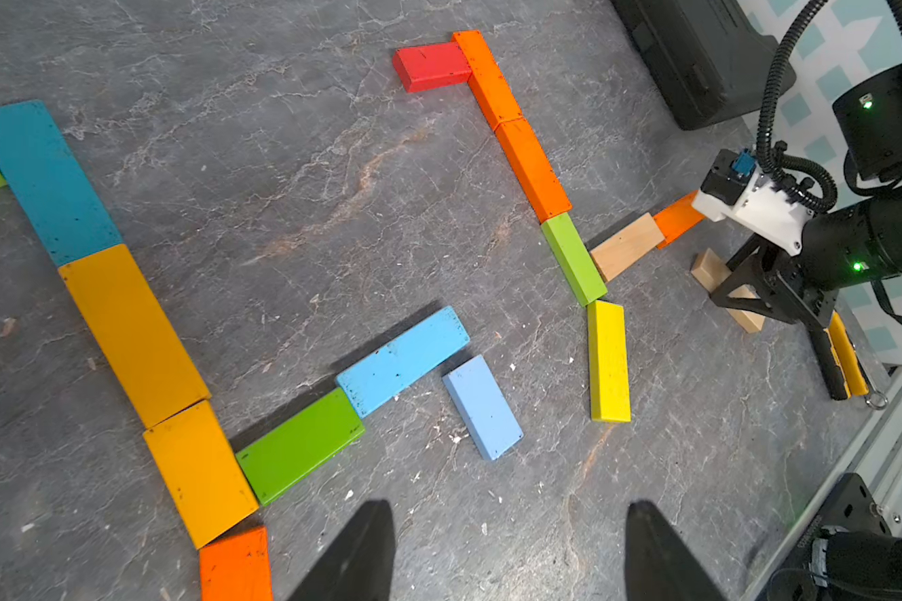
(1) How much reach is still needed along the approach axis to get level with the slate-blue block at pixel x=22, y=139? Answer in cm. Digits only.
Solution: 18.0
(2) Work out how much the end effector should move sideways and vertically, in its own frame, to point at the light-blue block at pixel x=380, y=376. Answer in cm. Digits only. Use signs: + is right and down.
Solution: [-7.7, 9.3]
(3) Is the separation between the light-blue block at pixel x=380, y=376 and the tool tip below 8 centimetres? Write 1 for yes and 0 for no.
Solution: 0
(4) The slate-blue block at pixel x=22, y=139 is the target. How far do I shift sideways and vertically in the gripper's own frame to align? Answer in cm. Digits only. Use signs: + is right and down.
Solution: [-25.4, -3.7]
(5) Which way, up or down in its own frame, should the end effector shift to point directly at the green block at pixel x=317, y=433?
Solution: down
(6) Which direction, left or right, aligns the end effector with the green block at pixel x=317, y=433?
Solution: left
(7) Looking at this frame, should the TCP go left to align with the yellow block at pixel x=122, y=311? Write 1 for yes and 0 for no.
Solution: 1
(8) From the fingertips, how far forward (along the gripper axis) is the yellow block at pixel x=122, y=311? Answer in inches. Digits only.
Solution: 5.4
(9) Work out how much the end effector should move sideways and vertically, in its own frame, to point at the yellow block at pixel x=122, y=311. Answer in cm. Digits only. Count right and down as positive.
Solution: [-19.7, 3.6]
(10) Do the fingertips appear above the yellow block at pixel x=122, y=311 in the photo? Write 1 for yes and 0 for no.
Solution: 0
